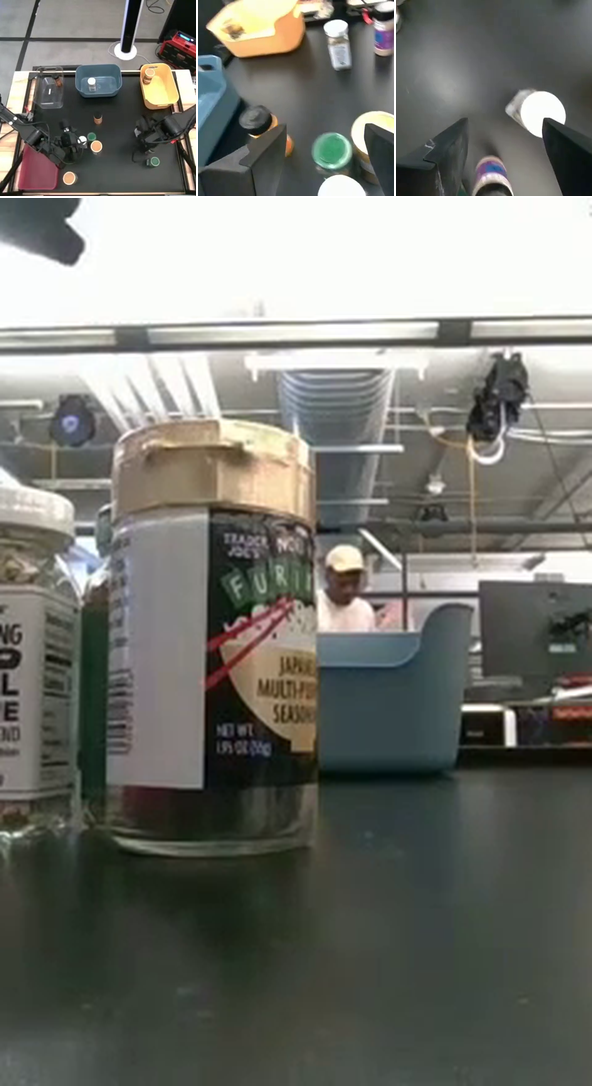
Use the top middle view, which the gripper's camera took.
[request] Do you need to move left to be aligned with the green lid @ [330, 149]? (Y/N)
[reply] N
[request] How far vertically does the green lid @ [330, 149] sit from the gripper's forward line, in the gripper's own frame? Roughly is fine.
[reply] A correction of 0.07 m down.
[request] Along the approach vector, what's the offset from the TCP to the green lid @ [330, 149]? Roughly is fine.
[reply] Roughly 0.07 m.
